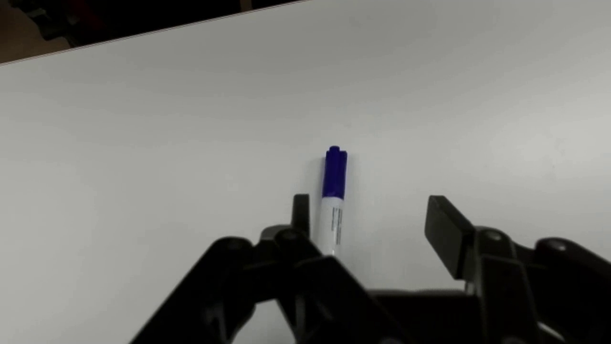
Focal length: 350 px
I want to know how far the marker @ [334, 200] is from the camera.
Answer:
About 24.5 cm.
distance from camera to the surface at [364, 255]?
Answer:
About 25.0 cm.
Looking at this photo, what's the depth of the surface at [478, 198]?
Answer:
About 26.7 cm.
